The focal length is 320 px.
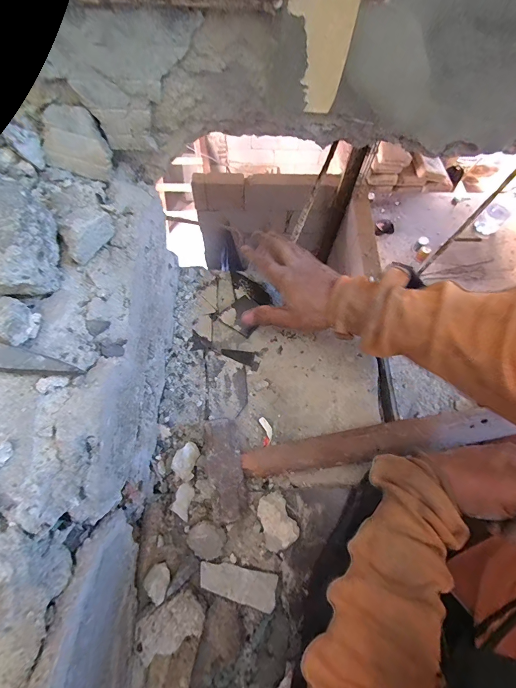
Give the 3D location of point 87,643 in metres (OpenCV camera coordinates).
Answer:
(-0.105, 0.185, 0.196)

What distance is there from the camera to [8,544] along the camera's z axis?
0.568ft

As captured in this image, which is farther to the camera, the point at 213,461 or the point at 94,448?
the point at 213,461

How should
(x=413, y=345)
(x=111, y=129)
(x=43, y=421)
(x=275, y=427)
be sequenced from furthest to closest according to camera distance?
(x=275, y=427) > (x=413, y=345) > (x=111, y=129) > (x=43, y=421)

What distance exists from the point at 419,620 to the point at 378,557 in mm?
46

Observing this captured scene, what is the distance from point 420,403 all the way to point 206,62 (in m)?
0.559

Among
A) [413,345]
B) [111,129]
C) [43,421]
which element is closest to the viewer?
[43,421]

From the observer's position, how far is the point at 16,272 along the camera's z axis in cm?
19.8

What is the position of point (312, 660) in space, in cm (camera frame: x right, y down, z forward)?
(4.3, 24.9, 24.9)

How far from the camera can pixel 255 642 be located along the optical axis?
0.289 metres

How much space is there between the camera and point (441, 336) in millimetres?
285

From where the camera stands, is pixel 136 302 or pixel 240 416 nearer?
pixel 136 302

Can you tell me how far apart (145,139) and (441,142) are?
25.2cm

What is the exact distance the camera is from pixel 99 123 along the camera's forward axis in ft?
0.841

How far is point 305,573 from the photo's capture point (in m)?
0.316

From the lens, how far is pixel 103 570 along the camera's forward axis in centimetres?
21.5

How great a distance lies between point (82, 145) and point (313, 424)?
35.8 centimetres

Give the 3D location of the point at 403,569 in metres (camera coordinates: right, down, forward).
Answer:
(0.118, 0.182, 0.256)

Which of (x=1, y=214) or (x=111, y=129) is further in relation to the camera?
(x=111, y=129)

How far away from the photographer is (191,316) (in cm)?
41.7

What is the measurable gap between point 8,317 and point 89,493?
0.122m

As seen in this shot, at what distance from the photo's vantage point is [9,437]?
0.189 metres

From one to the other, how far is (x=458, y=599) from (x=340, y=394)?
0.266 meters
